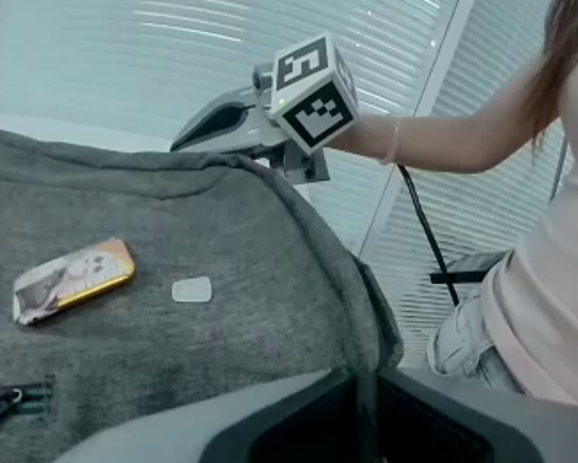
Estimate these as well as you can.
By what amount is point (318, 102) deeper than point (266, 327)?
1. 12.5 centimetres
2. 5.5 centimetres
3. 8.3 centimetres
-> 3
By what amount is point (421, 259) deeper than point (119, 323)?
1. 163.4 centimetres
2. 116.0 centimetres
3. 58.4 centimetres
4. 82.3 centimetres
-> 3
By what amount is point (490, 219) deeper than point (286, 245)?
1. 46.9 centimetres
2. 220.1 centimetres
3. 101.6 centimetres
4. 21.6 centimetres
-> 1
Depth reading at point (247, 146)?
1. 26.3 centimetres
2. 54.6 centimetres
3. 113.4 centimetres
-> 1
